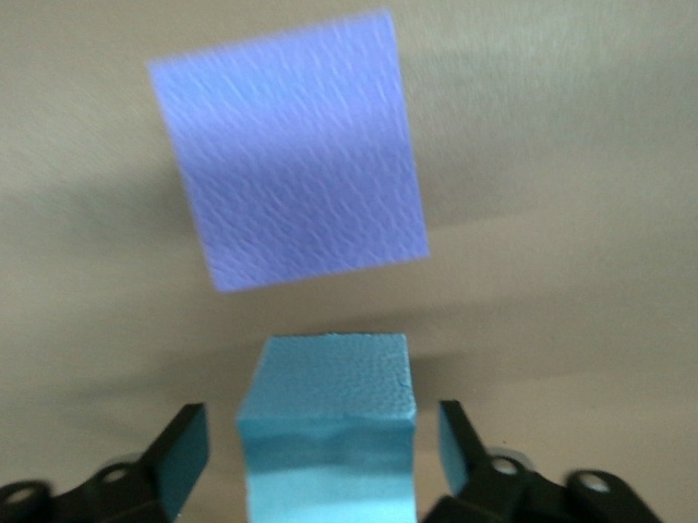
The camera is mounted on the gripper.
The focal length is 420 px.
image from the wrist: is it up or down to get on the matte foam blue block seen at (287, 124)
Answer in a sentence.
Pointing the TCP at the matte foam blue block seen at (287, 124) means moving it in the image up.
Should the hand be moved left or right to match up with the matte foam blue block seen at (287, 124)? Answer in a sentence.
In this image, the matte foam blue block seen at (287, 124) sits on the gripper's left.
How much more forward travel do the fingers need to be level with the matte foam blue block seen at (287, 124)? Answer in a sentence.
In the gripper's forward direction, the gap from the tips to the matte foam blue block seen at (287, 124) measures 11 mm.
